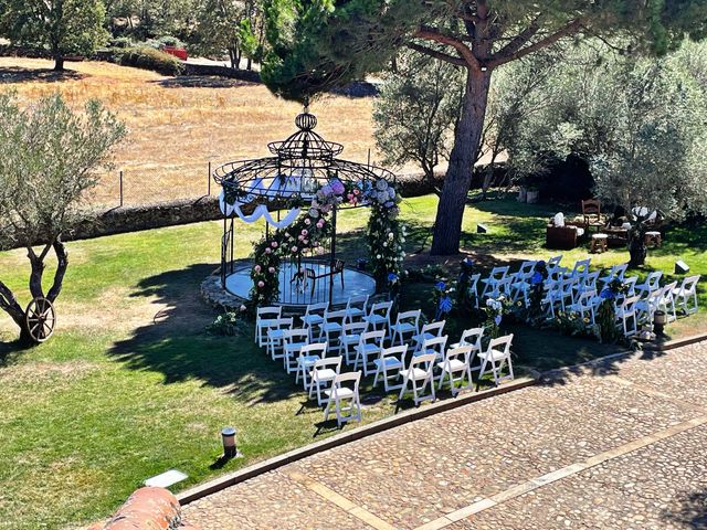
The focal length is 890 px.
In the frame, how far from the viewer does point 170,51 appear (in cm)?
6247

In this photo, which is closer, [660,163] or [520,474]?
[520,474]

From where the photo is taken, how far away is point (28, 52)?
55906 mm

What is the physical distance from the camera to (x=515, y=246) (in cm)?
2516

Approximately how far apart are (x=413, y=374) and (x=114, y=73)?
146 ft

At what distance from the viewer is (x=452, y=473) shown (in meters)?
11.4

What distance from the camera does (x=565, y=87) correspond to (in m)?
27.5

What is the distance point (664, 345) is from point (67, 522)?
11.2 m

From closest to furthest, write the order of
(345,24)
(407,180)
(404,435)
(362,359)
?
(404,435), (362,359), (345,24), (407,180)

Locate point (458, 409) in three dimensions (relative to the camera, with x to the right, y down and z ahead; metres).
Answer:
(1.60, 2.19, 13.55)

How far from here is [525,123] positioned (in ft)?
88.5

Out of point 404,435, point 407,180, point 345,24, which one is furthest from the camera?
point 407,180

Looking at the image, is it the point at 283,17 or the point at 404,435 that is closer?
the point at 404,435

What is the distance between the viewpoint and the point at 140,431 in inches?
491

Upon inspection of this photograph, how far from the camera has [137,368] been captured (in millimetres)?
15195

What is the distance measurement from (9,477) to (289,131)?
3328 centimetres

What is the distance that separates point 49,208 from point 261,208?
4.30 m

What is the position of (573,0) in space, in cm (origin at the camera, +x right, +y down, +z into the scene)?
(441, -529, 1786)

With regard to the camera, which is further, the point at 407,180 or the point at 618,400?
the point at 407,180

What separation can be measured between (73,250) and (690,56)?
19160 mm

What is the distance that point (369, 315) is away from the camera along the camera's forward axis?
17219mm

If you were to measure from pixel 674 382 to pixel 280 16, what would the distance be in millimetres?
10706

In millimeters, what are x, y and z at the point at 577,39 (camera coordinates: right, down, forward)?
(5382, -5435, 21484)
